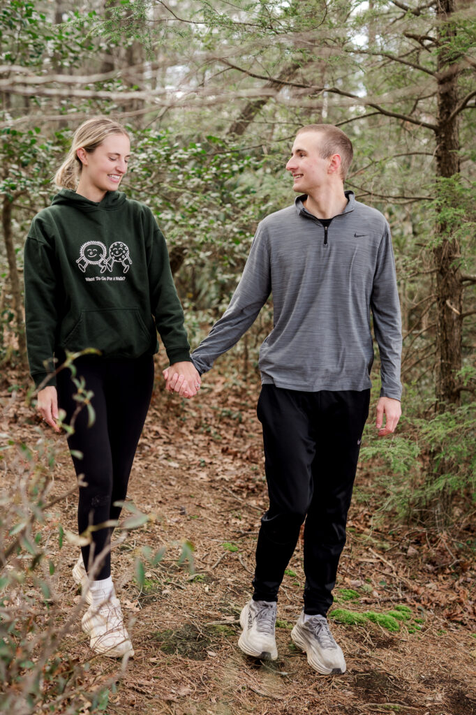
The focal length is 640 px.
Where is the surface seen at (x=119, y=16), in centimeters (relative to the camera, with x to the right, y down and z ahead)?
(-81, -232, 434)

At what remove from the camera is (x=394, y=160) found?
6.21 metres

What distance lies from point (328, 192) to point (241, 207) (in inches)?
206

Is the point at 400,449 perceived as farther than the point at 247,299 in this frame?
Yes

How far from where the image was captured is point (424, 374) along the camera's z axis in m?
5.79

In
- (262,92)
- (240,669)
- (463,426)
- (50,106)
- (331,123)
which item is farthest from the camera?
(50,106)

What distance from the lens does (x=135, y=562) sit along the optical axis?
68.6 inches

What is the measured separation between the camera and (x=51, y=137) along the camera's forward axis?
7.97 m

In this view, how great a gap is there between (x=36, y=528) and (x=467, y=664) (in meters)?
2.71

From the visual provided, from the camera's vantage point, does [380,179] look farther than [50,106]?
No

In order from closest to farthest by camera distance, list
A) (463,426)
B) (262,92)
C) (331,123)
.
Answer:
1. (262,92)
2. (463,426)
3. (331,123)

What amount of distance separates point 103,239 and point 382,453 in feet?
10.0

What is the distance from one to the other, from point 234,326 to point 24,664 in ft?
6.09

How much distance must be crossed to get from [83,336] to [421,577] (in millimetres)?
3226

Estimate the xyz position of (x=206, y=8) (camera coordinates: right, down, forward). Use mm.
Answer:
(-210, -2305, 4203)

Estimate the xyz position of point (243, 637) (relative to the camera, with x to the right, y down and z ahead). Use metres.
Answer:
(0.03, 1.40, 3.19)

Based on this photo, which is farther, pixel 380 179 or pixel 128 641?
pixel 380 179

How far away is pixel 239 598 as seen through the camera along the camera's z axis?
383 centimetres

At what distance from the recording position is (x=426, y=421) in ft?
16.5

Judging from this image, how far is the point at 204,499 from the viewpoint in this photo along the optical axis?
221 inches

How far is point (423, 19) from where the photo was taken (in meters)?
4.65

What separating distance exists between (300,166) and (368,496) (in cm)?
334

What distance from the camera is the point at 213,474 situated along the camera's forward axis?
639 centimetres
